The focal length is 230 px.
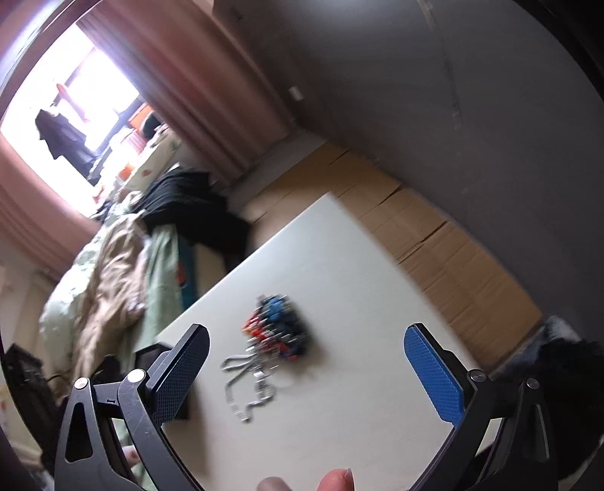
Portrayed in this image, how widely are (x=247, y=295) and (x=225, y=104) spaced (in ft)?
4.71

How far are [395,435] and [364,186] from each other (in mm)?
934

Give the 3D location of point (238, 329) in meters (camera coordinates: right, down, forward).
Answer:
(-0.090, 0.093, 0.293)

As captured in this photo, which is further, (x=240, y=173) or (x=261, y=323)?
(x=240, y=173)

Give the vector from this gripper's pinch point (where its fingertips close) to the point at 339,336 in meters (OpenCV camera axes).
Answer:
(0.032, 0.039, 0.090)

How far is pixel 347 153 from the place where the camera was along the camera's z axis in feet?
3.69

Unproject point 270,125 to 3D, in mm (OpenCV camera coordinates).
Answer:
(-245, -934, 1407)

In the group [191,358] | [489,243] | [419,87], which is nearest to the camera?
[191,358]

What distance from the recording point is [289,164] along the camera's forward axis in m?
1.36

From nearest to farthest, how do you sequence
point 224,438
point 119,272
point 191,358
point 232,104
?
point 191,358
point 224,438
point 119,272
point 232,104

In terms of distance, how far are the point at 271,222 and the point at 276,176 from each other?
1.300 feet

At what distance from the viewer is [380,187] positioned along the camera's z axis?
88.8 centimetres

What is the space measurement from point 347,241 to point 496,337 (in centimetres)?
52.2

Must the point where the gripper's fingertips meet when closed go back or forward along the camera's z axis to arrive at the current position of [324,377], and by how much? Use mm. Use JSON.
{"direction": "forward", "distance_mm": 76}

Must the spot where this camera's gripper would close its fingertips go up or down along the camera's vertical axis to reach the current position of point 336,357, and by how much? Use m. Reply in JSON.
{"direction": "down", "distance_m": 0.058}

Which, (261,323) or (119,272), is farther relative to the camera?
(119,272)

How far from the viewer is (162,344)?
28.1 centimetres

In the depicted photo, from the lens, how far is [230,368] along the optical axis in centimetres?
26.7

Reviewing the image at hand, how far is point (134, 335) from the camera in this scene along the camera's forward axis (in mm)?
448

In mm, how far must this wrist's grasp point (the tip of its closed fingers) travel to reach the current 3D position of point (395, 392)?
112

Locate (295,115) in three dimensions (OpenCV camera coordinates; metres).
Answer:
(-0.075, -1.003, 1.387)

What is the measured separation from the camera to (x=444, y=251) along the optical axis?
622mm

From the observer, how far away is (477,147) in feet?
1.15

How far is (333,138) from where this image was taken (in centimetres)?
115.7

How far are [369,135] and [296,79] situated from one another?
49.8 cm

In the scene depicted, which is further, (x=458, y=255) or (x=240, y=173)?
(x=240, y=173)

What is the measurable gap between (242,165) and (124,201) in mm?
881
